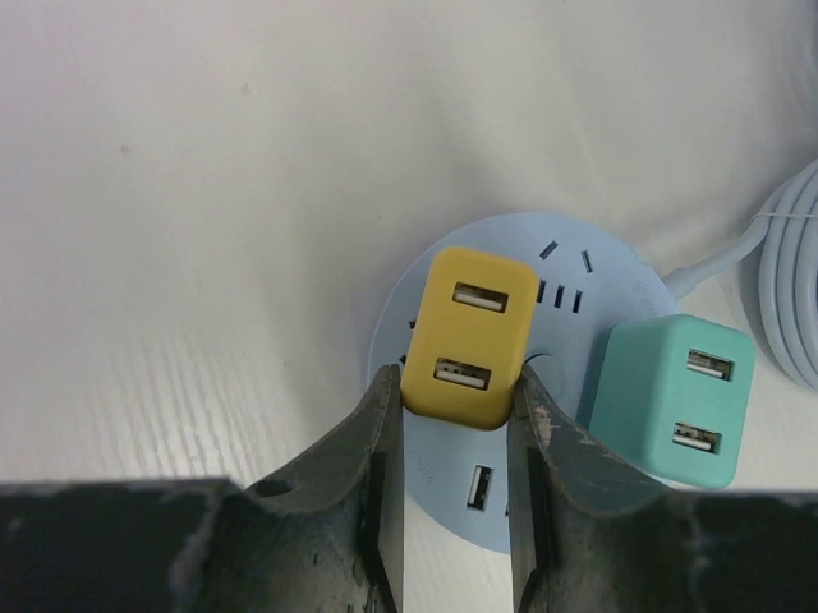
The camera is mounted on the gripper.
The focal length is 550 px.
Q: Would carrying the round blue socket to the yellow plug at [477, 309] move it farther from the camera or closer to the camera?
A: Closer
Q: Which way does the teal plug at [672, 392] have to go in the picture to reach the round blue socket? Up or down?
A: Up
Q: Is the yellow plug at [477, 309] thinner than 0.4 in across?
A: No
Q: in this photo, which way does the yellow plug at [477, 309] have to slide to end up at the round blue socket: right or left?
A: Right
